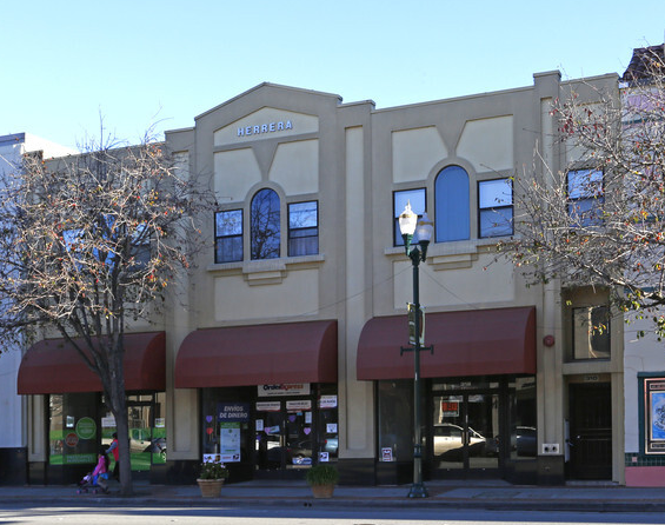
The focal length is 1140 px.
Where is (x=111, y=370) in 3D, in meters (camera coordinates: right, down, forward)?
(-5.15, 2.51, 26.57)

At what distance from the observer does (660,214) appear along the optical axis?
19750 millimetres

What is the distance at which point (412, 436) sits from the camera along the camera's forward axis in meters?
26.9

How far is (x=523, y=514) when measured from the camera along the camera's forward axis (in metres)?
19.0

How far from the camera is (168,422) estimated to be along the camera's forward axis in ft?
95.1

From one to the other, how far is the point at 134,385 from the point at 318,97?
8390mm

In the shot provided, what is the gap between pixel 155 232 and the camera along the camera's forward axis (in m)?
26.0

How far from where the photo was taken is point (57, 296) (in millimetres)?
25619

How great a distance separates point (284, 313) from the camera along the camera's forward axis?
27.7m

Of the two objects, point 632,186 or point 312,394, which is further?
point 312,394

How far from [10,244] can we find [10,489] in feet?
25.6

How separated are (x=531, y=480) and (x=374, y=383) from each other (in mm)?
4162

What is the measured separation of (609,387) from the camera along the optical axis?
24.9m

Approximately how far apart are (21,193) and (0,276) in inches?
86.9

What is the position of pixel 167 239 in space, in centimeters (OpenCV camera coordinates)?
(-400, -56, 2766)

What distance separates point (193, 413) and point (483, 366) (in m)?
8.09

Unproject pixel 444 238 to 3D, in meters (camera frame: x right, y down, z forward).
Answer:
(2.55, -0.55, 26.12)

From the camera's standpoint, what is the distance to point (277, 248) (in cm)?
2795

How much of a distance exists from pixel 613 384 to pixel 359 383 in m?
5.83

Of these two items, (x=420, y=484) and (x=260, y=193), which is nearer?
(x=420, y=484)
